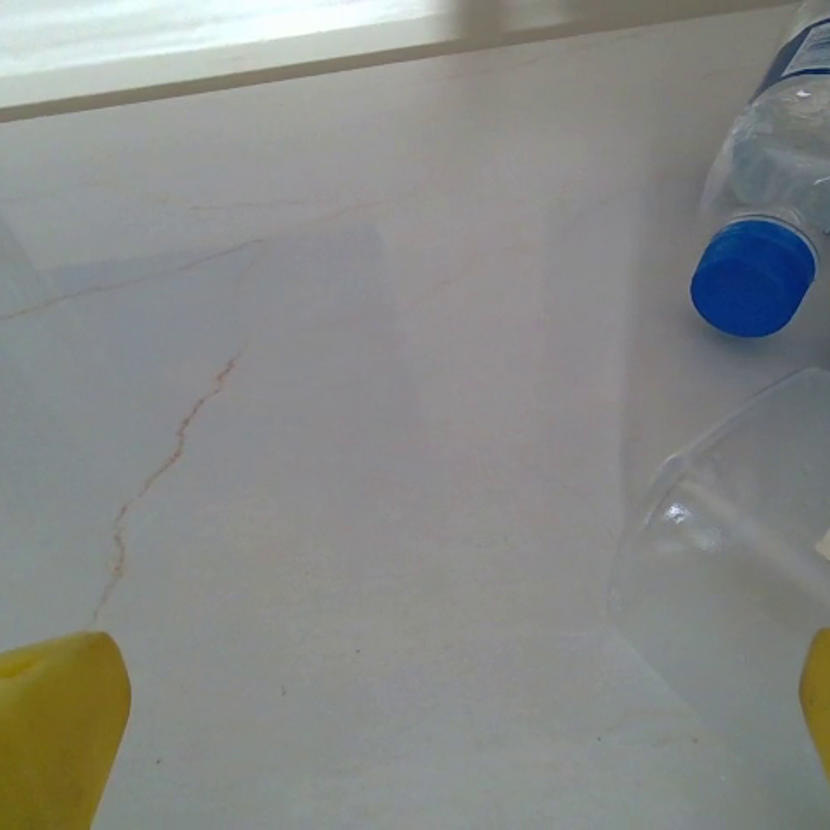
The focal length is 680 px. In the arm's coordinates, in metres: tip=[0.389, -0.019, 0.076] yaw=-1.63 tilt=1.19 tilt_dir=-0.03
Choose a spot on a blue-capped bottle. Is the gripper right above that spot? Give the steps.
Blue-capped bottle: pixel (813, 140)
Going straight down, the gripper lands at: (488, 786)
Error right in the image ~ 0.103 m
Error up in the image ~ 0.150 m
Image right, in the arm's axes = (cos(yaw), sin(yaw)) = (cos(-1.63), sin(-1.63)) = (-0.059, -0.998)
Image up, in the arm's axes = (-sin(yaw), cos(yaw)) = (0.998, -0.059)
Move = error right * image right + error up * image up = 0.103 * (-0.059, -0.998) + 0.150 * (0.998, -0.059) = (0.144, -0.112) m
Target = tip + move = (0.389, -0.019) + (0.144, -0.112) = (0.533, -0.131) m
Length of the move = sqrt(0.144**2 + (-0.112)**2) = 0.182 m
Lined up (within 0.02 m)? 0.182 >= 0.02, so no
